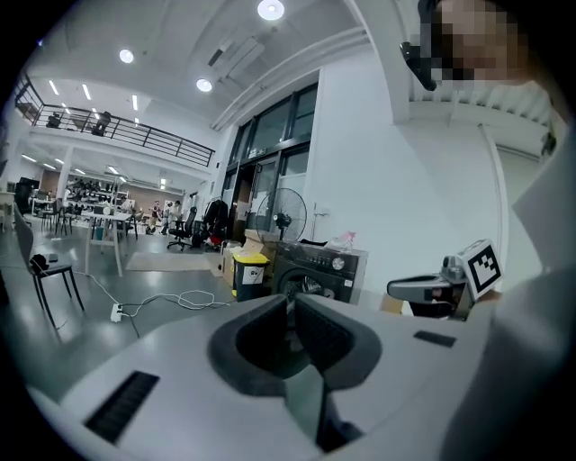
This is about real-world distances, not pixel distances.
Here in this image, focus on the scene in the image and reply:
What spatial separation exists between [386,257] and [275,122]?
4.062 m

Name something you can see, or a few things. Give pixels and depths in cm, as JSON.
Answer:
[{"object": "machine", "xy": [319, 269], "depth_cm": 79.6}]

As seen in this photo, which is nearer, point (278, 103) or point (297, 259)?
point (297, 259)

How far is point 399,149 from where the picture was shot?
111.4cm

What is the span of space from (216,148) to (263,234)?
16.665 feet

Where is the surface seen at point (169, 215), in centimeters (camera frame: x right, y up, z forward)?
(-404.1, 49.3, 374.7)

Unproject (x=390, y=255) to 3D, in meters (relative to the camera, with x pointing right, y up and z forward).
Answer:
(0.990, -0.246, 1.138)

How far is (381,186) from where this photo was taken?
124.3 cm

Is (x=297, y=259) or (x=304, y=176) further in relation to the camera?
(x=304, y=176)

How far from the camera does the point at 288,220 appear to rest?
174.4 cm

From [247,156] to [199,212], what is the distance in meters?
2.907

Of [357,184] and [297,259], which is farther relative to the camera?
[357,184]

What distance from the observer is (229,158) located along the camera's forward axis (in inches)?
172.08

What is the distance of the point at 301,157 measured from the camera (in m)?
2.504

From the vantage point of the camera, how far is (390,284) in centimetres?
19.1

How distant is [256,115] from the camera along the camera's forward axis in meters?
3.743

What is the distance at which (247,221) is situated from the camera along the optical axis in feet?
10.458

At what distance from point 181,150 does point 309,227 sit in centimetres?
552.1
